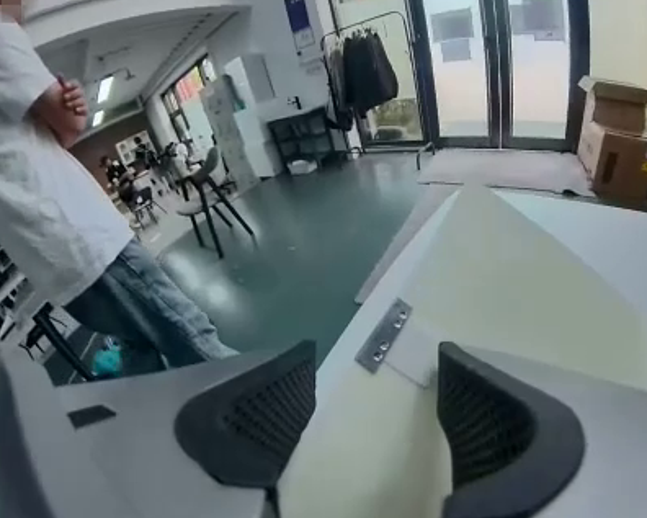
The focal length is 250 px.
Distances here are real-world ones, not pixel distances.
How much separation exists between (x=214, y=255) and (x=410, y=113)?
8.372 feet

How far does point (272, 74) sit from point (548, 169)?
3.377 m

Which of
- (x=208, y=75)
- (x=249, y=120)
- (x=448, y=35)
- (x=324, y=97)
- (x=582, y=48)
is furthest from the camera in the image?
(x=208, y=75)

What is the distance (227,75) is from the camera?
111.25 inches

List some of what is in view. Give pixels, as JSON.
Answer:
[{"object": "clasp", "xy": [383, 335]}]

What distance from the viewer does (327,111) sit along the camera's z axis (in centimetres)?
260.6

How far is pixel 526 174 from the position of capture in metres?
1.535

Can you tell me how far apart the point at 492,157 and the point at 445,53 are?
1164mm

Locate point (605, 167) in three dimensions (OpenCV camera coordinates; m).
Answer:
(1.903, -0.580, 0.940)

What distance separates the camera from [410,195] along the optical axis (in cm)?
188.8

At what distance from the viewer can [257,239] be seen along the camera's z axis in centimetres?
220.8

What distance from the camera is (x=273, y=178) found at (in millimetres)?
3380

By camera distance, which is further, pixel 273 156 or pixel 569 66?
pixel 273 156

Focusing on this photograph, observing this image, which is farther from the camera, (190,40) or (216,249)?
(190,40)

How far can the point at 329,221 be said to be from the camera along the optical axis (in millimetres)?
2016

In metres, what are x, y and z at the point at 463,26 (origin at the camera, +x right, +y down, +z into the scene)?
(1.178, -2.125, 1.435)

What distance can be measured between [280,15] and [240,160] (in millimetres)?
2113

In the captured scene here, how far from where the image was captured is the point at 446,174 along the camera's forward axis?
1940 mm
